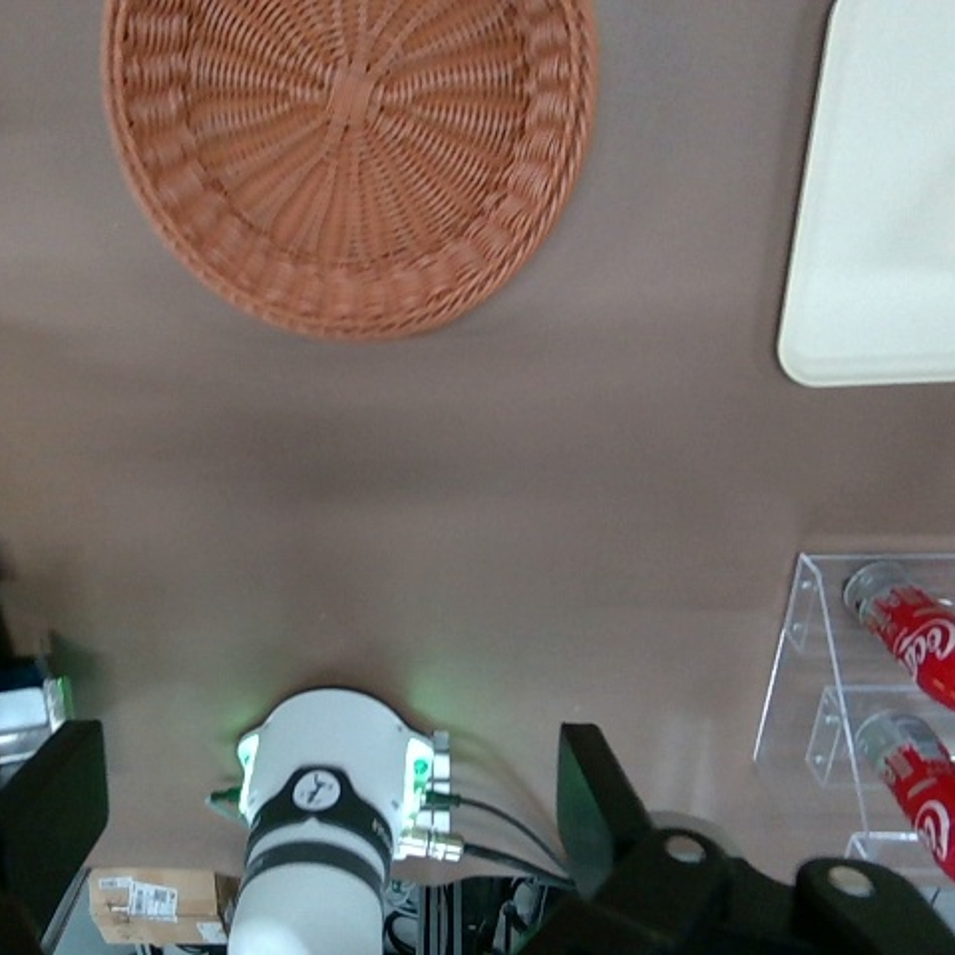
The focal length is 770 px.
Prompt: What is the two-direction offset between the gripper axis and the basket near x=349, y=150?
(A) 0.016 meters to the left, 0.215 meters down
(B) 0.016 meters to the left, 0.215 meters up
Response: B

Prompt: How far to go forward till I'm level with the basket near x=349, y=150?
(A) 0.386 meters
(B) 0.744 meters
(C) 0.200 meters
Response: A

